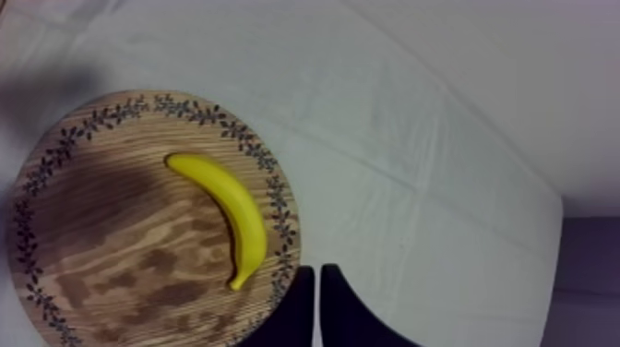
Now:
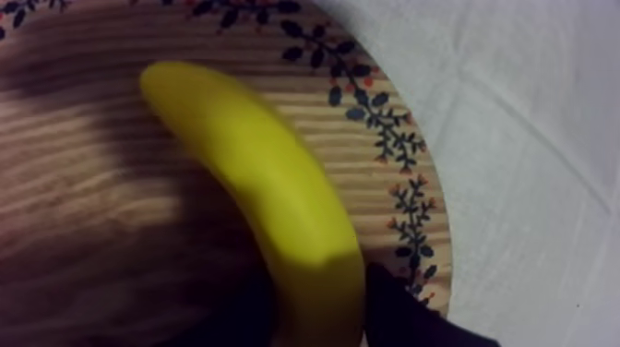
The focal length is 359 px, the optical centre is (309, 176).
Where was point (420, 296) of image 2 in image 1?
[285, 224]
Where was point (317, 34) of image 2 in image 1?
[233, 125]
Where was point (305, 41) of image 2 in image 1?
[228, 128]
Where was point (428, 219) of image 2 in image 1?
[282, 191]
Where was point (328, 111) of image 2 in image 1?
[239, 153]
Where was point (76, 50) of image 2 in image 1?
[145, 134]
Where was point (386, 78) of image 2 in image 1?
[259, 139]
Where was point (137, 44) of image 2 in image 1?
[170, 132]
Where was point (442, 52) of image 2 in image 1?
[285, 122]
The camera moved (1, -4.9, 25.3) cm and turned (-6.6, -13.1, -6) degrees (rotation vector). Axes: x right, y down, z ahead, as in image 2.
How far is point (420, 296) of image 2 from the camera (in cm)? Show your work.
Same point in image 1: (285, 224)
Lens distortion: too large to triangulate
Depth by eye ~ 16.0 cm
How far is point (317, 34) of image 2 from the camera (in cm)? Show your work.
Same point in image 1: (233, 125)
Lens distortion: too large to triangulate
Depth by eye ~ 13.7 cm
